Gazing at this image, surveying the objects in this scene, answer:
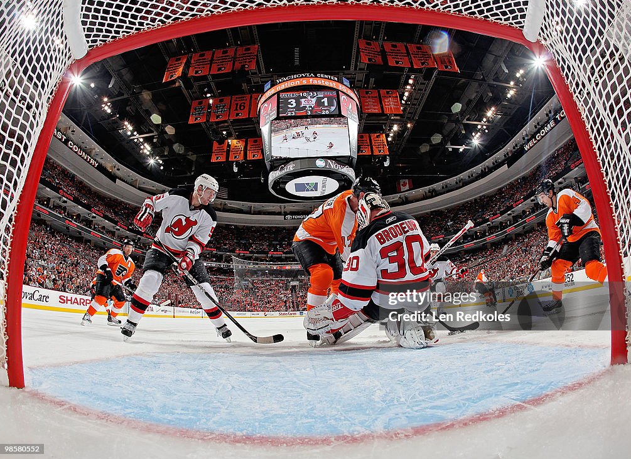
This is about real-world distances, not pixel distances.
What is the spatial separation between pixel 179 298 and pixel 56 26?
56.2 ft

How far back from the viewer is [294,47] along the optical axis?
43.2 feet

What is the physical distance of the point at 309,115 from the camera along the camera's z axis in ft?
29.3

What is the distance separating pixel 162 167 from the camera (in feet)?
68.0

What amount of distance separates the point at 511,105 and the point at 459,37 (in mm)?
5129

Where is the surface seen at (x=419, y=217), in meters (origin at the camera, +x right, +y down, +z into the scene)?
(7.28, -0.81, 24.43)

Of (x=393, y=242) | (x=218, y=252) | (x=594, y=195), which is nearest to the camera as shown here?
(x=594, y=195)

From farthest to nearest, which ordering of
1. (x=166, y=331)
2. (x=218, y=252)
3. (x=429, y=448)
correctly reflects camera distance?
(x=218, y=252), (x=166, y=331), (x=429, y=448)

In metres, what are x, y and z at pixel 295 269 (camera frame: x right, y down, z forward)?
(-1.20, 2.38, 20.93)

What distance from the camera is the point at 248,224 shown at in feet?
84.4

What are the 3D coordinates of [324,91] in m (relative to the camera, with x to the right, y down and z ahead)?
(0.25, -3.65, 9.22)

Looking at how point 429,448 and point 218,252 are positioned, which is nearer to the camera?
point 429,448

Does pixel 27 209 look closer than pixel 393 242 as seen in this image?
Yes

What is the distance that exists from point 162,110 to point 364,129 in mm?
9668

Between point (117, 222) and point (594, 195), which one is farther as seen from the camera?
point (117, 222)

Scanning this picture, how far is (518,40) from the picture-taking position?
1322 mm

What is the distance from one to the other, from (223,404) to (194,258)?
2.45m

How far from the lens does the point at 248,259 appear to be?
24192mm

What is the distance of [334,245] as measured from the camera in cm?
322

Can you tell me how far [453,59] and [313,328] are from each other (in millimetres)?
11534

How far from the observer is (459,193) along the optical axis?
21.7 metres

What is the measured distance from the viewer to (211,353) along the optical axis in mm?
2223

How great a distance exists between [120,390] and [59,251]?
50.4ft
